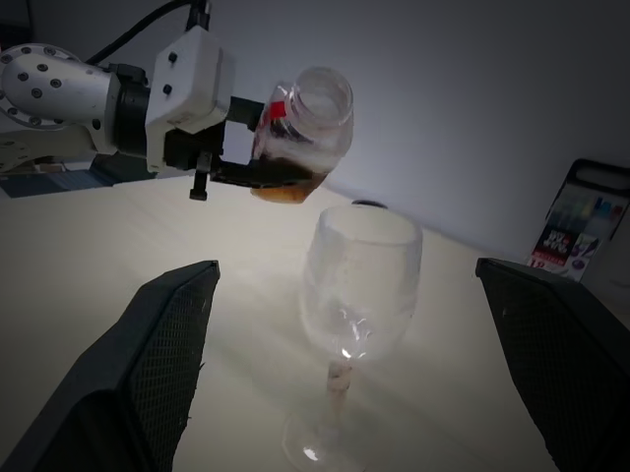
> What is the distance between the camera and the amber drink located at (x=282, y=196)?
approx. 0.292 m
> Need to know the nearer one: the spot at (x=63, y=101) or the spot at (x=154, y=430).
the spot at (x=154, y=430)
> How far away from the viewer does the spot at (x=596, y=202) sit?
approx. 0.527 m
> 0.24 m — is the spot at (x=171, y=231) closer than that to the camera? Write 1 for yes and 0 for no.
0
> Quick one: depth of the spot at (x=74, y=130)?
approx. 0.242 m
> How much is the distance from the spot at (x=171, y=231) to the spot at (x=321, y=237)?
approx. 0.418 m
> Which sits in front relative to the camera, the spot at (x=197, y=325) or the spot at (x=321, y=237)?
the spot at (x=197, y=325)
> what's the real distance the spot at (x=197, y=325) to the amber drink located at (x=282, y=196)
approx. 0.213 m
